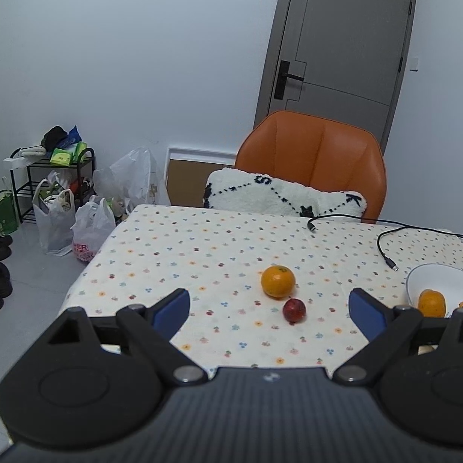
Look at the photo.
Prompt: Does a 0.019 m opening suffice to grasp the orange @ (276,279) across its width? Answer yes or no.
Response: No.

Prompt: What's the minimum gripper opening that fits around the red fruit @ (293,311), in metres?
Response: My estimate is 0.025 m.

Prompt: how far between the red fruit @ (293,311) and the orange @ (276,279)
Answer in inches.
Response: They're about 1.7 in apart.

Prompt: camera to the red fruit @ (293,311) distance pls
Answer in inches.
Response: Roughly 11.1 in.

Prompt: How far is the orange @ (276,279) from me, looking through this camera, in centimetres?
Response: Approximately 30.6 cm.

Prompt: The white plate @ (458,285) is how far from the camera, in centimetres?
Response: 35.7 cm from the camera.

